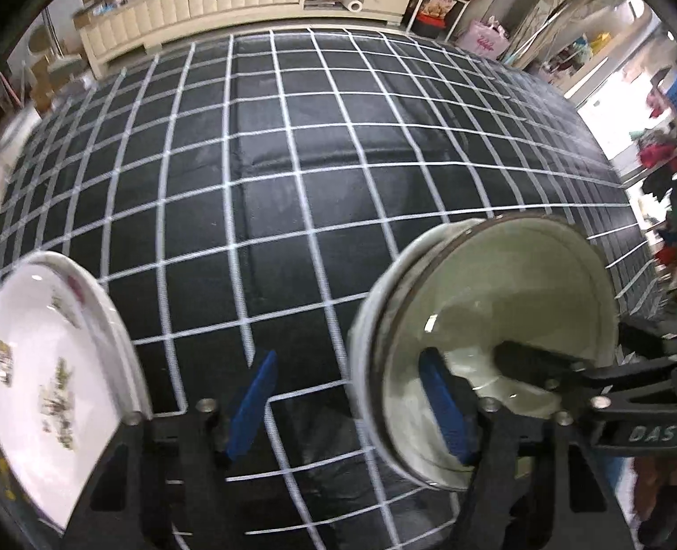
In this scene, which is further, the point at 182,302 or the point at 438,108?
the point at 438,108

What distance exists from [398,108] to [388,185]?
96mm

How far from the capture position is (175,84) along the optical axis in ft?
0.590

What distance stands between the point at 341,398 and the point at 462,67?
1.387 feet

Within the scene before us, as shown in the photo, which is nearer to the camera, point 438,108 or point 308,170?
point 308,170

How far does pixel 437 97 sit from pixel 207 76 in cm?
23.4

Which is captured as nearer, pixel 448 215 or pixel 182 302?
pixel 182 302

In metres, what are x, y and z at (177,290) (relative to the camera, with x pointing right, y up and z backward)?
(-0.093, -0.009, -0.136)

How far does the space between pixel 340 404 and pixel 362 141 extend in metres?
0.180

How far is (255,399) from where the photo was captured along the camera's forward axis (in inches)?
3.38

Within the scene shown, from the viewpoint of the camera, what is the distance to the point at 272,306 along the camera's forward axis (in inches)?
5.67

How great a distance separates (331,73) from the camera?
0.687 feet

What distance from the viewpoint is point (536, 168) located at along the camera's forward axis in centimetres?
22.9

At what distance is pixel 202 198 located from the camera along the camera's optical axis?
0.505 feet

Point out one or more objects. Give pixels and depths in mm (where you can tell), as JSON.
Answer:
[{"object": "stacked bowls", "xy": [496, 318]}, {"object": "white plate", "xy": [45, 362]}, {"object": "cream counter", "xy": [200, 9]}, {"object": "white grid", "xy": [297, 203], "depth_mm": 164}]

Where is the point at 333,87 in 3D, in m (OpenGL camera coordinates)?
(-0.005, 0.171, -0.203)

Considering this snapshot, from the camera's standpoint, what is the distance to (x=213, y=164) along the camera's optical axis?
0.531ft

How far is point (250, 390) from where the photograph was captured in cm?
8.4
